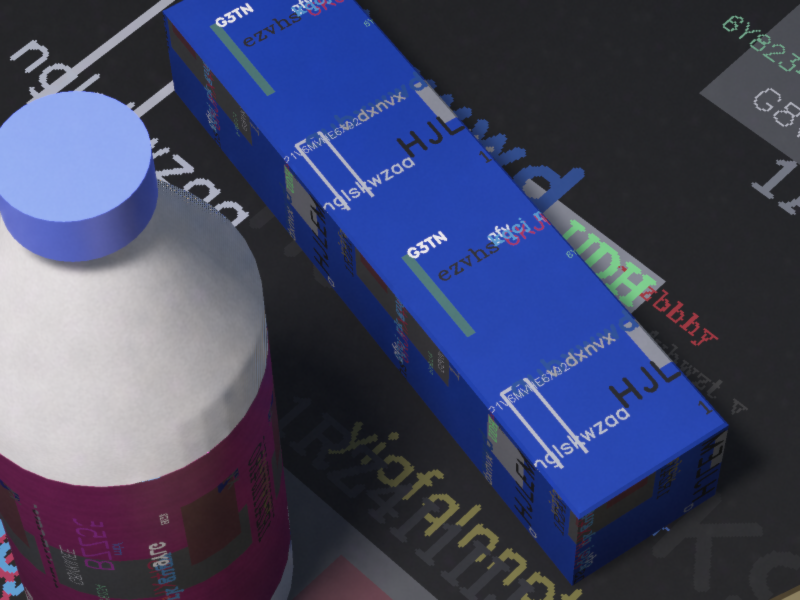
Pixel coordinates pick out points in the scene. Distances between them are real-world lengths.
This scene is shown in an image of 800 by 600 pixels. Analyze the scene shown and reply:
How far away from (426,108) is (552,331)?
0.243 ft

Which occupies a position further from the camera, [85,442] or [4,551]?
[4,551]

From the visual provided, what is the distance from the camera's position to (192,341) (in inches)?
18.52

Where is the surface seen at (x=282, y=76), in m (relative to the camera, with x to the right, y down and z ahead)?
(-0.030, -0.058, 0.624)

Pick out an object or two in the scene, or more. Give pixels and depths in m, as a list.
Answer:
- box (452, 272): 0.590 m

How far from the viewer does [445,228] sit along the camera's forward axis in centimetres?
59.8

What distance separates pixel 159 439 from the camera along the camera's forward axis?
475mm

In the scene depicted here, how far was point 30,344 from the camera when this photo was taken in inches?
18.28

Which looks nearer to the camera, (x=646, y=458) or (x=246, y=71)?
(x=646, y=458)

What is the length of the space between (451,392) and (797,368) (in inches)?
3.67

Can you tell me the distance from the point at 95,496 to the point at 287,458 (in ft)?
0.392

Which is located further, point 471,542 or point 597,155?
point 597,155

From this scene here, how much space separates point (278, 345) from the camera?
2.040 ft

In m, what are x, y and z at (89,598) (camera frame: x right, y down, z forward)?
(-0.068, 0.066, 0.531)

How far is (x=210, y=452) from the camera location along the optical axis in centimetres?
49.0

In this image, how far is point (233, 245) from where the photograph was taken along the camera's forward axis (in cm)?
48.8

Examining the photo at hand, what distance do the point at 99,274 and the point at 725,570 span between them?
0.200m

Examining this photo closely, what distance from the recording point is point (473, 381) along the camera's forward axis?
1.881ft
